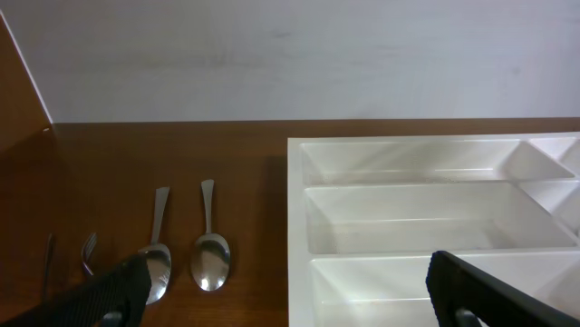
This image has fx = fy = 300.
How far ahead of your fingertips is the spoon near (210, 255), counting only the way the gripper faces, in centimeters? 15.7 cm in the pointing direction.
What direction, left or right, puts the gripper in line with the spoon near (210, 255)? Left, no doubt.
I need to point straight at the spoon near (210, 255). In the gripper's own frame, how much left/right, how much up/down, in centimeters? You'd move 8.2 cm left and 14.3 cm down.
